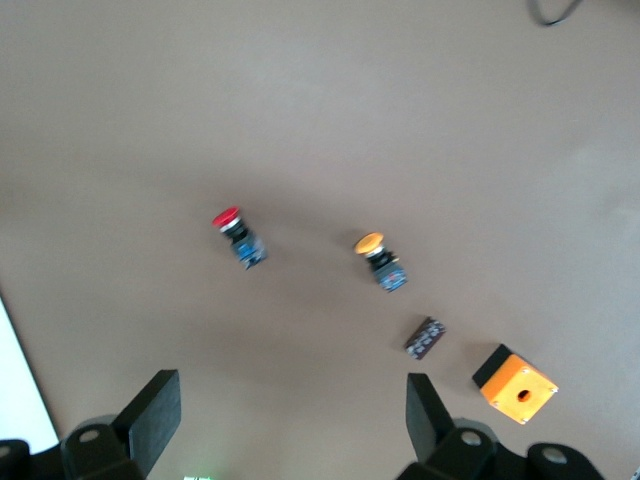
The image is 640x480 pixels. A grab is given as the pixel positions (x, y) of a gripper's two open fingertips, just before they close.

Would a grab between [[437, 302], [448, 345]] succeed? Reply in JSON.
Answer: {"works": false, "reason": "slips"}

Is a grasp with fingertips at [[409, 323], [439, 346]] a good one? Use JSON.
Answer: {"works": true}

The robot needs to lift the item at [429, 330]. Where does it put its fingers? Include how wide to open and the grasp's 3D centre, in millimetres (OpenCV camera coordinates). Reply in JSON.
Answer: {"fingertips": [[411, 320], [432, 354]], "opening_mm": 70, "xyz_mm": [152, 146, 586]}

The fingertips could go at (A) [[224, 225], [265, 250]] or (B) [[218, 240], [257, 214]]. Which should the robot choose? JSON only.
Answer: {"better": "B", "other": "too_narrow"}

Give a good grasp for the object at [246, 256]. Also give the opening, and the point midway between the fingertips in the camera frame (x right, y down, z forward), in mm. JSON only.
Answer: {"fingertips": [[228, 244], [259, 227]], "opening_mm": 49, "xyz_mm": [-106, -8, 522]}

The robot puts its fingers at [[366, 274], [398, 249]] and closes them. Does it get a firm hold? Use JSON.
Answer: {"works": true}

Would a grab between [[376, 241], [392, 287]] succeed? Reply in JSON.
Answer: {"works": false, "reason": "finger_hits_object"}

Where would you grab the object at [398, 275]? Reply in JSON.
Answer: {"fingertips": [[364, 271], [399, 248]]}

